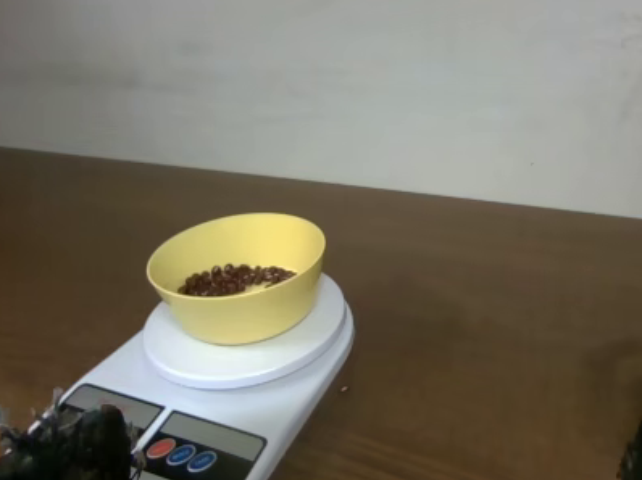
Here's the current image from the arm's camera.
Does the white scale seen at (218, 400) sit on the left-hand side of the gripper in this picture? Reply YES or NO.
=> YES
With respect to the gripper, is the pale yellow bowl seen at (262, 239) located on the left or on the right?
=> left
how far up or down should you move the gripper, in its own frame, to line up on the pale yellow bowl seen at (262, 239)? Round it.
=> down: 9 cm
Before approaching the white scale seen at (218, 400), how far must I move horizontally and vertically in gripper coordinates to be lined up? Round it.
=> left: 10 cm, down: 15 cm
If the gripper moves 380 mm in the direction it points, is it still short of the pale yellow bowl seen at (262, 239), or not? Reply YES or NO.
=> NO
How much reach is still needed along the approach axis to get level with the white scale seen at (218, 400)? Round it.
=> 18 cm
